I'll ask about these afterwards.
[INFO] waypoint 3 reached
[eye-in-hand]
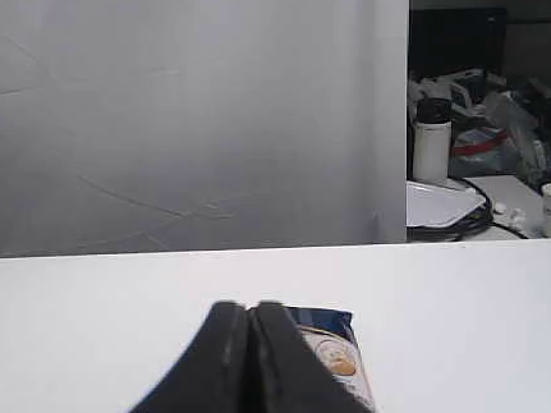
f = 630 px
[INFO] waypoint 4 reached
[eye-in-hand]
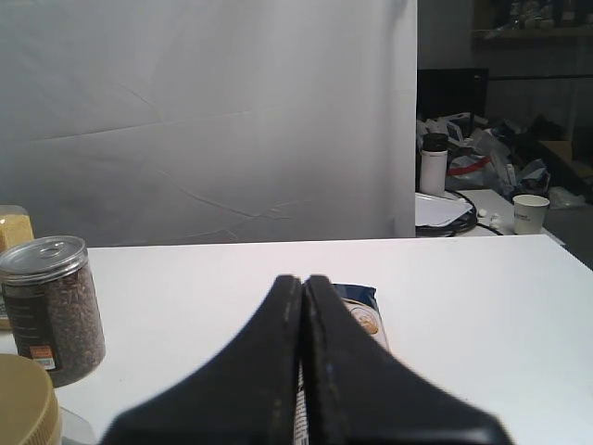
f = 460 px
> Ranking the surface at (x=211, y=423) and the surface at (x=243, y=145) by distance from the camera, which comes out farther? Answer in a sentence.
From the camera's viewpoint, the farther of the surface at (x=211, y=423) and the surface at (x=243, y=145) is the surface at (x=243, y=145).
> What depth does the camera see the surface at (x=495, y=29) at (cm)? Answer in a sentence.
The estimated depth of the surface at (x=495, y=29) from the camera is 304.7 centimeters.
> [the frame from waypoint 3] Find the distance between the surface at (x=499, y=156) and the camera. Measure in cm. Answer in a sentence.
Relative to the camera, the surface at (x=499, y=156) sits at a depth of 322.3 centimeters.
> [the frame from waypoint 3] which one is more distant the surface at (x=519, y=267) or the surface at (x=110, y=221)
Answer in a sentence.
Out of the surface at (x=519, y=267) and the surface at (x=110, y=221), the one further from the camera is the surface at (x=110, y=221).
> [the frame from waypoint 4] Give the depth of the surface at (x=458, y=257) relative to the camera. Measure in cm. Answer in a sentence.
The distance from the camera to the surface at (x=458, y=257) comes out to 65.1 centimeters.
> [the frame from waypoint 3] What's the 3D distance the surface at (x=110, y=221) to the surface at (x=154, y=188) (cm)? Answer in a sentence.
Measured point to point, the surface at (x=110, y=221) and the surface at (x=154, y=188) are 8.7 centimeters apart.
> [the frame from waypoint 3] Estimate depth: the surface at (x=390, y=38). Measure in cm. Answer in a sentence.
In camera coordinates, the surface at (x=390, y=38) has a depth of 87.0 centimeters.
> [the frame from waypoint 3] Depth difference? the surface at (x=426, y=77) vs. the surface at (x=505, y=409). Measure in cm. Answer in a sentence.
Taking the surface at (x=505, y=409) as the reference, the surface at (x=426, y=77) is farther away by 285.5 centimeters.
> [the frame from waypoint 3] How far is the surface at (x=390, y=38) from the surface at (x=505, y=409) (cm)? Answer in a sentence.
The surface at (x=505, y=409) lies at a distance from the surface at (x=390, y=38) of about 55.5 centimeters.
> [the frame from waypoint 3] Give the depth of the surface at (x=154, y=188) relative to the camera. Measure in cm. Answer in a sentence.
The surface at (x=154, y=188) lies at roughly 93.7 centimeters from the camera.
